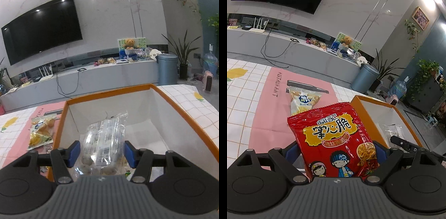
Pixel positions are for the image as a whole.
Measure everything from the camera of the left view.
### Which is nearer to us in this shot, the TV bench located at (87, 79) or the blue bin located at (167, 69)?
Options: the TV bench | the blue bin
the blue bin

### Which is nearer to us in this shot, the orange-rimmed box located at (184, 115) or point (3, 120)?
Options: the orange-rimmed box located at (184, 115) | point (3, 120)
the orange-rimmed box located at (184, 115)

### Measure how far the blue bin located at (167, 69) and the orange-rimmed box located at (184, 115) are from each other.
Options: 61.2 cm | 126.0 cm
126.0 cm

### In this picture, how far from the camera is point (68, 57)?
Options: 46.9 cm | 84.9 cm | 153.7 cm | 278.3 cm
153.7 cm

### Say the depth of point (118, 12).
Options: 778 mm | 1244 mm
1244 mm

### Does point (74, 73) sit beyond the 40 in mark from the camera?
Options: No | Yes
Yes

